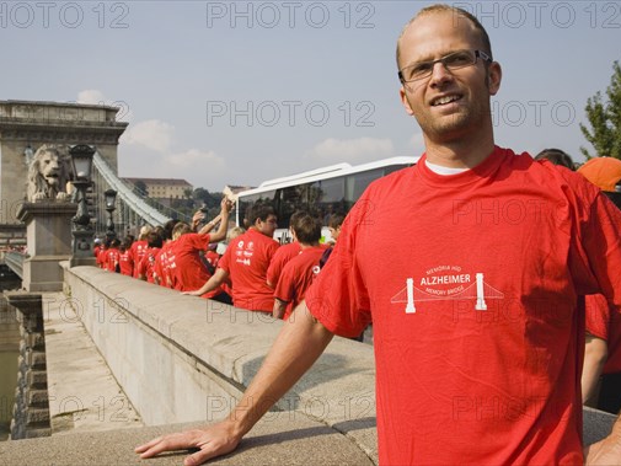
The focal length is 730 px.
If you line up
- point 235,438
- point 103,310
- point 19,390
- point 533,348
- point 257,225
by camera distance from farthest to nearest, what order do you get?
point 19,390
point 103,310
point 257,225
point 235,438
point 533,348

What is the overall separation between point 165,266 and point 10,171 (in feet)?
187

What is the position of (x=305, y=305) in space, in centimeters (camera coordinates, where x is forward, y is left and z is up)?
(189, 1, -19)

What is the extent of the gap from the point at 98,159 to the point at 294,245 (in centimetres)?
4822

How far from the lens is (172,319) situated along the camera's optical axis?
13.7 feet

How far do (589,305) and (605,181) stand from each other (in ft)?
1.57

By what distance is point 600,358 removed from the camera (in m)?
2.47

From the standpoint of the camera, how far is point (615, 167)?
2634 millimetres

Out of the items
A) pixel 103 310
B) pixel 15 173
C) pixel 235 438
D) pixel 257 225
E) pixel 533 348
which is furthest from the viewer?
pixel 15 173

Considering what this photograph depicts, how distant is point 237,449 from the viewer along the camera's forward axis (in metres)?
2.01

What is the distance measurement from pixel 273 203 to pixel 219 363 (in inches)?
783

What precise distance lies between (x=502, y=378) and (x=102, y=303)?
7514mm

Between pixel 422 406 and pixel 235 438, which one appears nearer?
pixel 422 406

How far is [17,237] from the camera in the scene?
5763 centimetres

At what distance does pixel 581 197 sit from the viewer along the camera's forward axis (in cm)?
147

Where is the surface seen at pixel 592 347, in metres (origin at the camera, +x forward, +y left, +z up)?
(2.47, -0.96, -0.39)

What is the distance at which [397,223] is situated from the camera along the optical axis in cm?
162

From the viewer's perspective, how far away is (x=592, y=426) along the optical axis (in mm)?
1920

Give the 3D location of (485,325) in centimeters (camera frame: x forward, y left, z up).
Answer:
(147, -35, -19)

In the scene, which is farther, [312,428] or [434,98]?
[312,428]

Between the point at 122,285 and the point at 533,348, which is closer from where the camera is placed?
the point at 533,348

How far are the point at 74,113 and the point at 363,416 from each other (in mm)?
66100

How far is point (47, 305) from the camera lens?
13.3m
